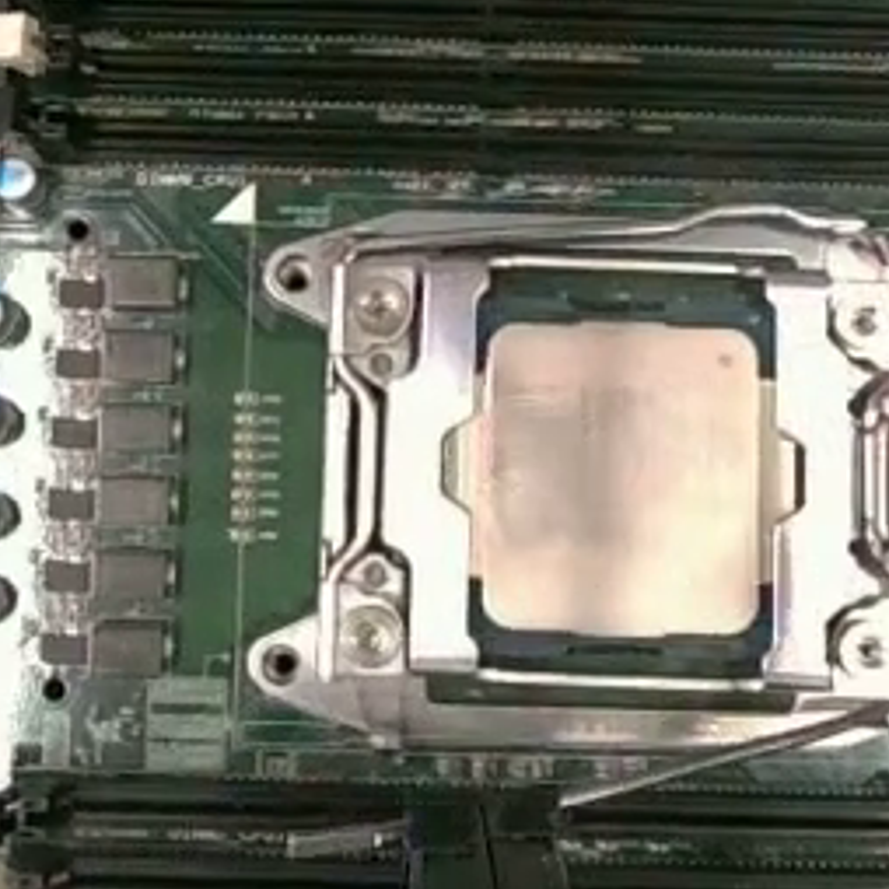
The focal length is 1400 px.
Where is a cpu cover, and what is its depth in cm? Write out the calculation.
Location: (397, 456)
Edge pixels: (590, 749), (613, 221)
Size in the image = √((613 - 590)² + (749 - 221)²) = 529 px
Real size ≈ 7.6 cm
Distance from the camera = focal length × real size / size in the image = 1400 × 7.6 / 529 = 20.1 cm
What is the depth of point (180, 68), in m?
0.20
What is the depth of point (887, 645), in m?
0.19
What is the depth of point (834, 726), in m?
0.20
